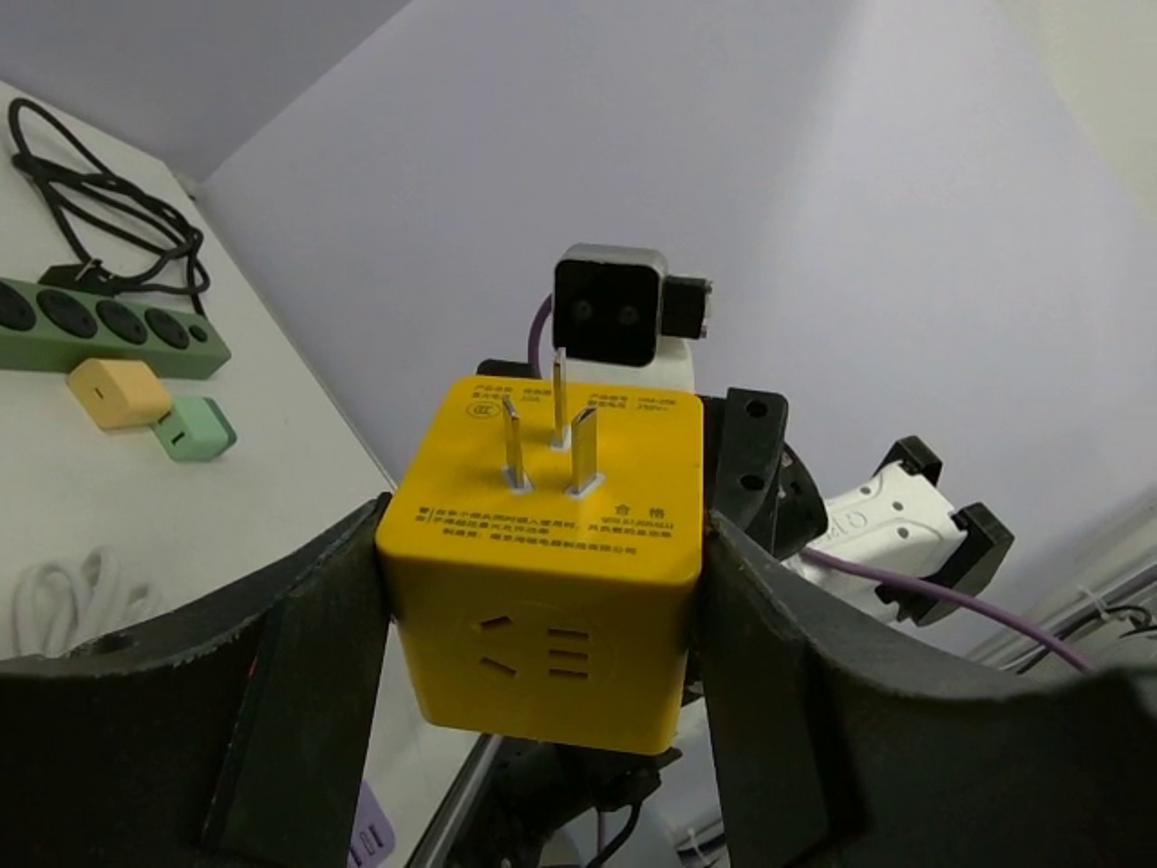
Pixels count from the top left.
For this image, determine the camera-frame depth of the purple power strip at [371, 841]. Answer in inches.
~14.7 inches.
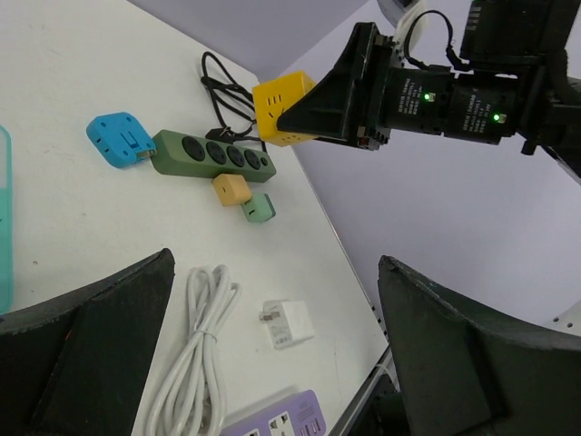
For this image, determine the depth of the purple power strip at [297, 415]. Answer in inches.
~14.7 inches.
